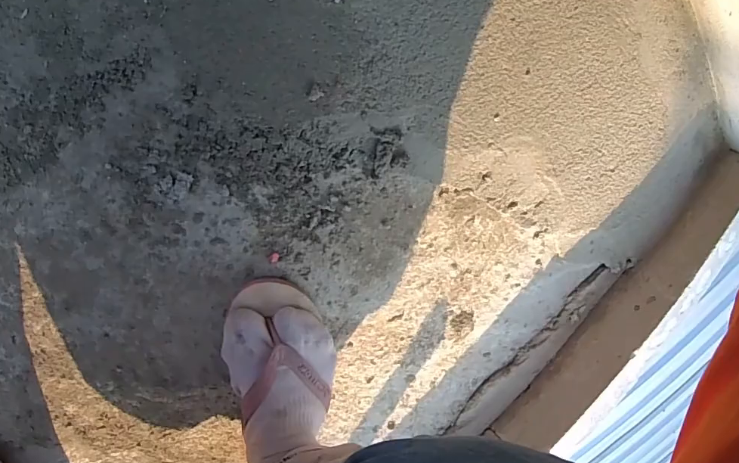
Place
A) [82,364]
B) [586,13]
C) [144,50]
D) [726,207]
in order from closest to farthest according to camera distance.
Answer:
[144,50] → [82,364] → [586,13] → [726,207]

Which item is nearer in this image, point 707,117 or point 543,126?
point 543,126

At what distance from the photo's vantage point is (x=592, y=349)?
56.5 centimetres

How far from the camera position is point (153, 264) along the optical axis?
1.188ft

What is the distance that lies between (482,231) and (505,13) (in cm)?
22.9

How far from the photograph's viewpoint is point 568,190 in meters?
0.50

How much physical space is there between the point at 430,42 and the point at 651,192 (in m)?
0.39

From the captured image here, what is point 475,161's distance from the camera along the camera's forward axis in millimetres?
440

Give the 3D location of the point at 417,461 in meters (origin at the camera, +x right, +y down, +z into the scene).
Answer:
(0.025, 0.131, 0.243)

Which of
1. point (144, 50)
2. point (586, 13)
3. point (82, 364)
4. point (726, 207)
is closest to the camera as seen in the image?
point (144, 50)

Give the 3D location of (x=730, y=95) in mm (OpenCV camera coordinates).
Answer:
(505, -219, 500)

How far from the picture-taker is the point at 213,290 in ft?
1.29

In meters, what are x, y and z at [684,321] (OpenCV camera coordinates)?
(0.442, 0.119, 0.537)

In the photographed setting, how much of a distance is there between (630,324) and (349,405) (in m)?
0.39

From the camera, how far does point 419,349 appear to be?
0.52m

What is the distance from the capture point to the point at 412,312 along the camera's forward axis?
49.2 cm

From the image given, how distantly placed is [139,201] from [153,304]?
93mm

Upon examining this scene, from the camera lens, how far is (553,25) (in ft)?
1.33

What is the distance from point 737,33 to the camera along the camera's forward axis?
41.0 cm

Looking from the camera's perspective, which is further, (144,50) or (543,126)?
(543,126)

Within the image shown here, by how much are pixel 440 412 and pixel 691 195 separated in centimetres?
49.7

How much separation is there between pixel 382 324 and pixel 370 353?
0.04m
